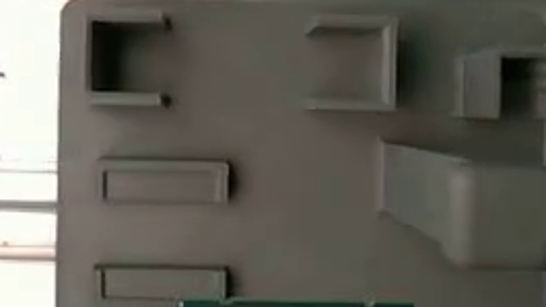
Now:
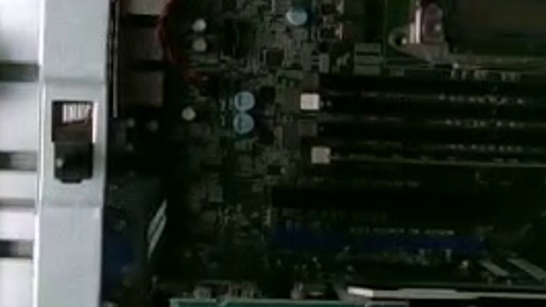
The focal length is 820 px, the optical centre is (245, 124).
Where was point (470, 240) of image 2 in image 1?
out of view
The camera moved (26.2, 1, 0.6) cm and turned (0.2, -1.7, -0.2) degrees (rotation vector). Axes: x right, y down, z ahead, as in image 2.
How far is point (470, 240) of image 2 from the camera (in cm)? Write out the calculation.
Match in image 1: out of view, so can't triangulate
Depth ≈ 35.0 cm
